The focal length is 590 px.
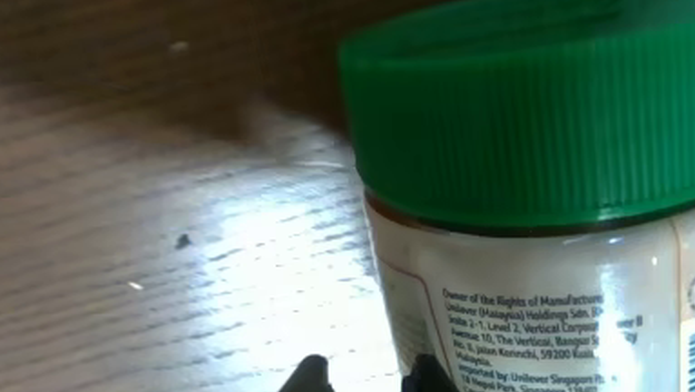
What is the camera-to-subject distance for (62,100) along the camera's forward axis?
12.1 cm

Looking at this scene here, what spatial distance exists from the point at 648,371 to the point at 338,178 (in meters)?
0.076

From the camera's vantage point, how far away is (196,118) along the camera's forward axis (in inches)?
4.95

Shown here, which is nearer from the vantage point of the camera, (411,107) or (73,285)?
(411,107)

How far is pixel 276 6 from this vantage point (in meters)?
0.119

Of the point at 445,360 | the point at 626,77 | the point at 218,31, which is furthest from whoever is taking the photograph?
the point at 218,31

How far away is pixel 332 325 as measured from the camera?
150 millimetres

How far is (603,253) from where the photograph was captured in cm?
7.4

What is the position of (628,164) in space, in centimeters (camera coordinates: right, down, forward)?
(3.4, -0.4, 7.0)

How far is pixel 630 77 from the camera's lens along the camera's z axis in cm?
6.7

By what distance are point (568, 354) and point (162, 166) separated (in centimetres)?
9.0

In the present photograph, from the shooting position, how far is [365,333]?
15.2cm

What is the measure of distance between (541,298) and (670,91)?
0.030m

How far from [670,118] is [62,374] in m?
0.141

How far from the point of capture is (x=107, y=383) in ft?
0.482

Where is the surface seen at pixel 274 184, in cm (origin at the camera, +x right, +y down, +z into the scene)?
(-1.6, -0.3, 13.4)

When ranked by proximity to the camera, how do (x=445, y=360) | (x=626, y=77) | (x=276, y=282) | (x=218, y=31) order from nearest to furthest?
(x=626, y=77), (x=445, y=360), (x=218, y=31), (x=276, y=282)

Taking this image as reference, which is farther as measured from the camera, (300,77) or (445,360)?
(300,77)

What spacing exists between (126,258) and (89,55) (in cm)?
4.6

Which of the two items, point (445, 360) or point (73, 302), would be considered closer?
point (445, 360)

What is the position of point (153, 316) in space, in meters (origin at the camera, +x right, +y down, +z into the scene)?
(-0.046, 0.028, 0.142)

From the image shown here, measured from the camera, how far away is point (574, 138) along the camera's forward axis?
0.227 ft

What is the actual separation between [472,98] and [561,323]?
32mm
